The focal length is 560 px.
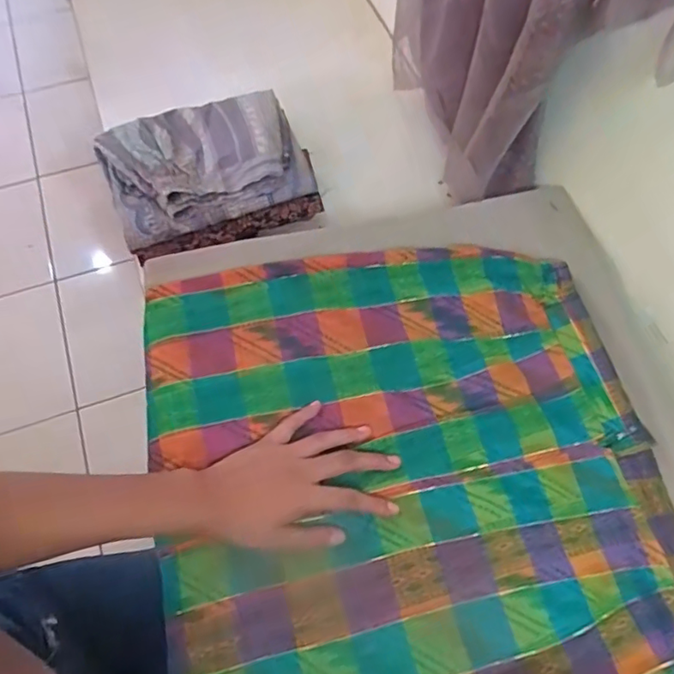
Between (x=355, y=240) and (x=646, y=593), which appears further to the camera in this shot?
(x=355, y=240)

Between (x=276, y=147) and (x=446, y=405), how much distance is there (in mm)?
400

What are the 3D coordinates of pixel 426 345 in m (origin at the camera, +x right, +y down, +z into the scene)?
(0.086, 0.008, 0.539)

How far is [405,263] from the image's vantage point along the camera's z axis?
1.896 ft

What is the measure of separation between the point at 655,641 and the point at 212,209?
0.636 meters

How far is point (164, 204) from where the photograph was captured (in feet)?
2.270

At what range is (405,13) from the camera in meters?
0.739

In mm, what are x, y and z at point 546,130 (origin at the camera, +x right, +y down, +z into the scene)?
(226, -222, 605)

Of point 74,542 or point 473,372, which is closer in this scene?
point 74,542

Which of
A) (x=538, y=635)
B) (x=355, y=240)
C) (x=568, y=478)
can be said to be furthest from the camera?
(x=355, y=240)

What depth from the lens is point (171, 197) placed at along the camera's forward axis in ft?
2.250

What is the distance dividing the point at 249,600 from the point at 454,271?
0.357m

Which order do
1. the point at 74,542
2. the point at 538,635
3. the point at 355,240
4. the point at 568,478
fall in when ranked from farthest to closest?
the point at 355,240 > the point at 568,478 > the point at 538,635 > the point at 74,542

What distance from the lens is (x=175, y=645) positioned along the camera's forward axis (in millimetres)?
433

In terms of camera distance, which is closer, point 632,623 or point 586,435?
point 632,623

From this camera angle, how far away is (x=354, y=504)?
0.474m

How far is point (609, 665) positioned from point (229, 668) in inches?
11.37

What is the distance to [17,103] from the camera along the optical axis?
7.376ft

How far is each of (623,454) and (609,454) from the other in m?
0.012

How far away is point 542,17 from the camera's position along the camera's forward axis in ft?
1.598

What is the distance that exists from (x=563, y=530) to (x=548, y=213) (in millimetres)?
340

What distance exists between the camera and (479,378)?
0.532m

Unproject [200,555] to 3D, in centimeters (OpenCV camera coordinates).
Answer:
(-11.1, 17.7, 45.6)
